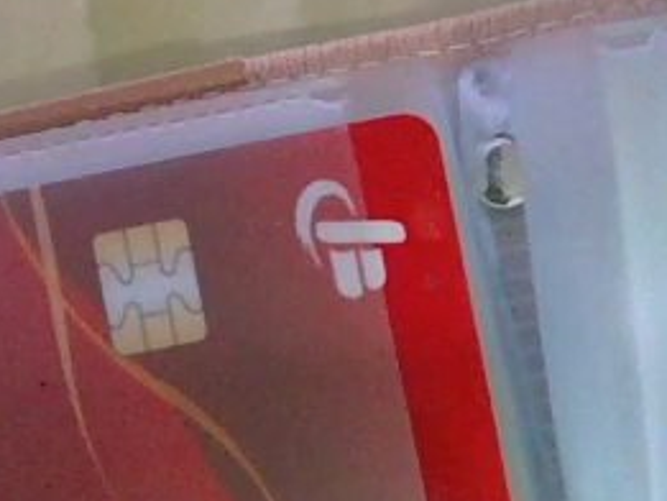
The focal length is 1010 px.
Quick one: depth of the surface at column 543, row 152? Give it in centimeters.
9.5 cm, roughly.
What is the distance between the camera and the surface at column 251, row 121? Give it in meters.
Its depth is about 0.090 m.
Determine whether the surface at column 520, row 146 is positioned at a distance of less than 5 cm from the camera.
No.
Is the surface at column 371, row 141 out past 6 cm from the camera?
Yes.
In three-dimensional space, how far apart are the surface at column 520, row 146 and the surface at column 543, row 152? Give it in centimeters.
Around 0.2 cm.
